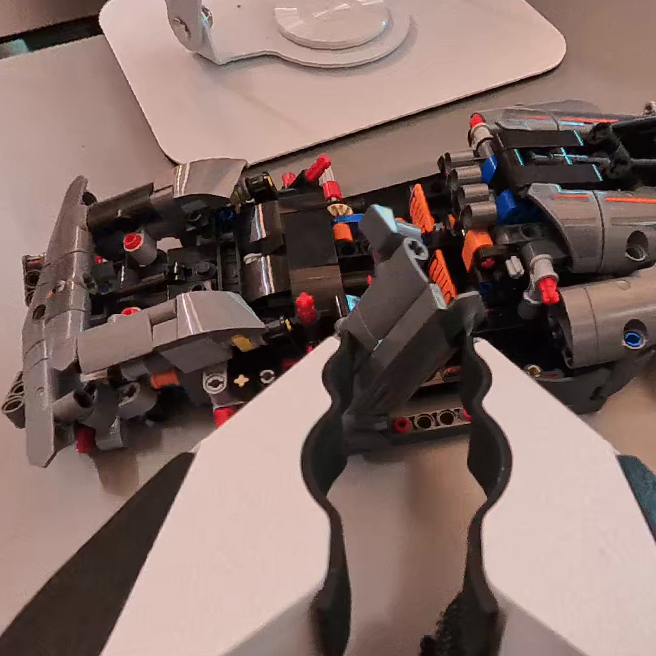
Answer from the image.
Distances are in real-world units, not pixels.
straight-line distance the spot at pixel (171, 83) to the spot at pixel (494, 419):
28 cm
depth at the spot at pixel (453, 227):
18 cm
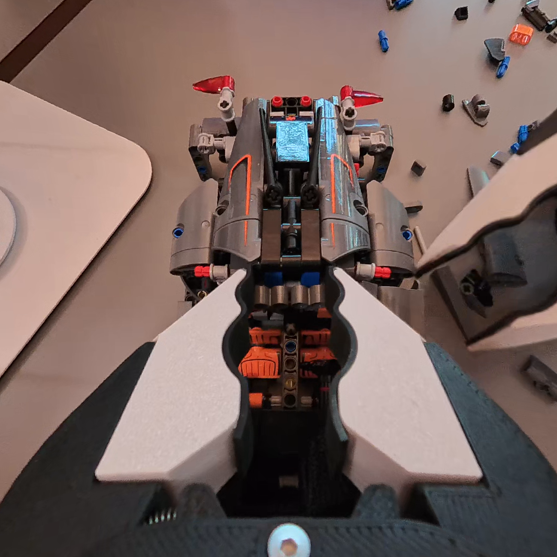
straight-line distance the spot at pixel (2, 385) to the spot at pixel (263, 313):
15 cm
depth at the spot at pixel (2, 385):
19 cm
